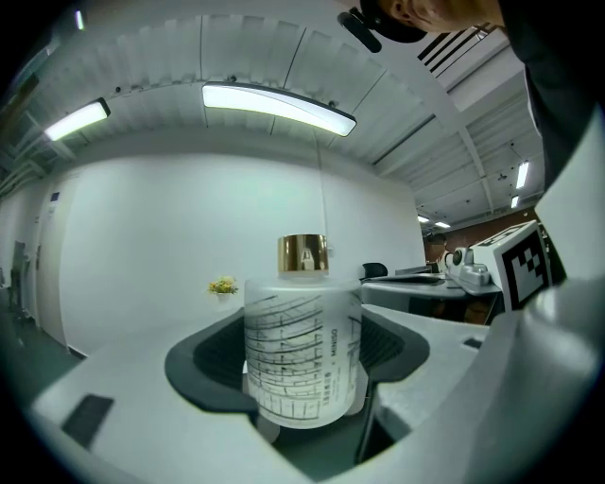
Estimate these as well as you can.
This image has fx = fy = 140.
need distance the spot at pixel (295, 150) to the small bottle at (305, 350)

1.7 meters

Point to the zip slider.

This image doesn't seem to have a zip slider in it.

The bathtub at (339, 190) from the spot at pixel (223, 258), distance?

I can't tell, because I don't see any bathtub.

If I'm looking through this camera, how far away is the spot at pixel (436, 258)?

2.8 meters

